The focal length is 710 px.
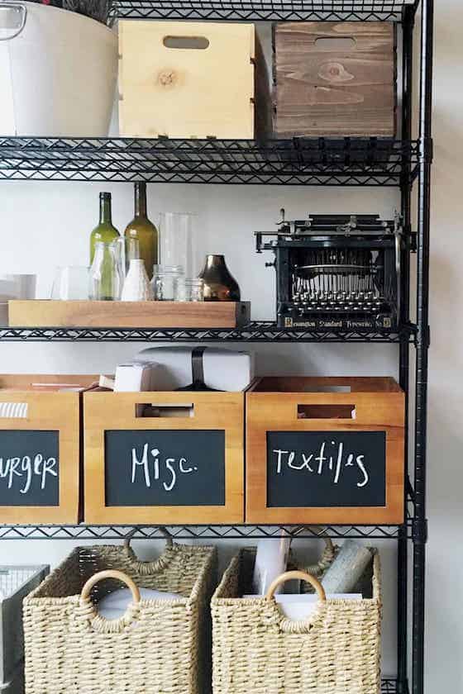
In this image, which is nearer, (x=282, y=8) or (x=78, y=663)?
(x=78, y=663)

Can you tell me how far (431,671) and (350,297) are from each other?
1.10m

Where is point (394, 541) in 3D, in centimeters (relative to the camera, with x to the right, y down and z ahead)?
(44, 52, 190)

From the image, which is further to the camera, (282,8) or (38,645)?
(282,8)

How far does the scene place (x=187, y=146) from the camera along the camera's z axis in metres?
1.55

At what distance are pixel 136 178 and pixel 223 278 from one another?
42 centimetres

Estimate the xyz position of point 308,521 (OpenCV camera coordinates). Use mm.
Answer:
(165, 373, 1523)

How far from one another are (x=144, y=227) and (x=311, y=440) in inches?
26.3

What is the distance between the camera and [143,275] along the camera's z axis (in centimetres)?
159

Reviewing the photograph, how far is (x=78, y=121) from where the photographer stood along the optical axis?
1.53 meters

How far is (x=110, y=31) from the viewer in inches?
60.7

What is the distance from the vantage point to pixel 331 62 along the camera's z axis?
4.95 feet

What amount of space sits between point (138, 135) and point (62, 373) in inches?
27.6

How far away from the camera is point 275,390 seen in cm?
177

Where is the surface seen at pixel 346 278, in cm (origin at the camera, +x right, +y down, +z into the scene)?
(25, -15, 154)

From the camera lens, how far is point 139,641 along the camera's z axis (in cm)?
148

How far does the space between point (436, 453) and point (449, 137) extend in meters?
0.83

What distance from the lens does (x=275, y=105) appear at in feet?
4.99

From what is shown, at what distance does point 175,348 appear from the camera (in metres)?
1.70

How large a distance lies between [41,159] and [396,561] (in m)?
1.37

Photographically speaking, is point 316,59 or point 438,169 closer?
point 316,59
